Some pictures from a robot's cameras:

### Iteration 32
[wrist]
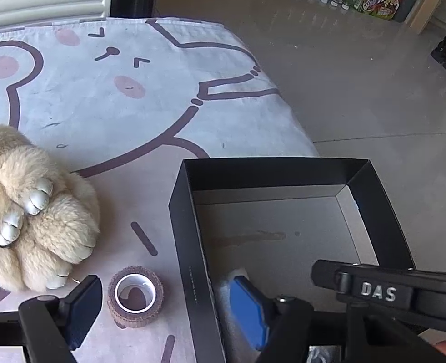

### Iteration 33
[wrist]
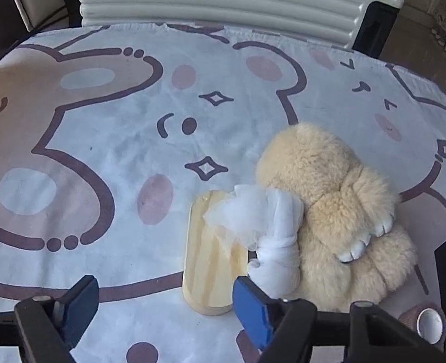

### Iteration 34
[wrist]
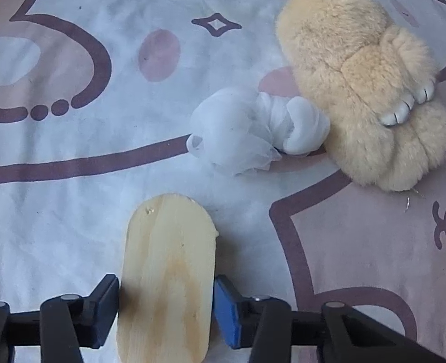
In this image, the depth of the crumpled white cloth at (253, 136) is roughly 179 mm.
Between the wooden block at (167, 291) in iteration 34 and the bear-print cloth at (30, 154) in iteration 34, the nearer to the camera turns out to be the wooden block.
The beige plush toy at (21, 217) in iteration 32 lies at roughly 205 mm from the camera.
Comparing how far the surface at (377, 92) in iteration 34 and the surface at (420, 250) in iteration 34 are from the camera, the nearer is the surface at (377, 92) in iteration 34.
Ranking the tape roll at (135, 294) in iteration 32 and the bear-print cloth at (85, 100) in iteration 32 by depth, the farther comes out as the bear-print cloth.
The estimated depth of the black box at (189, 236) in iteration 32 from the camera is 240 mm.
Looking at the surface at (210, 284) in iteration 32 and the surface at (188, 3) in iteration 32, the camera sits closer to the surface at (210, 284) in iteration 32.
